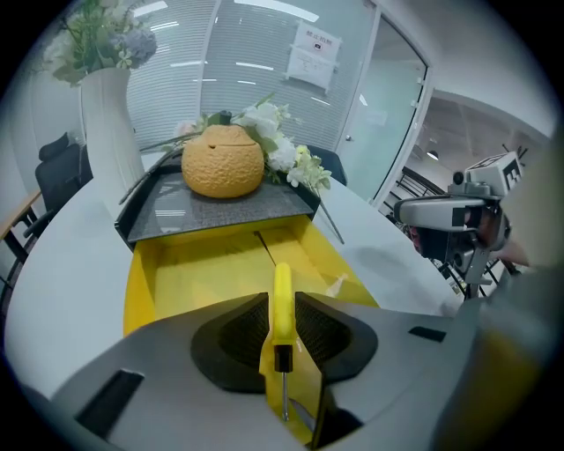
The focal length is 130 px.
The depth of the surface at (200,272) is 0.128 m.
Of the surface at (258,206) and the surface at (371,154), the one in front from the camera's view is the surface at (258,206).
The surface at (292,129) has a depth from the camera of 0.862 m.
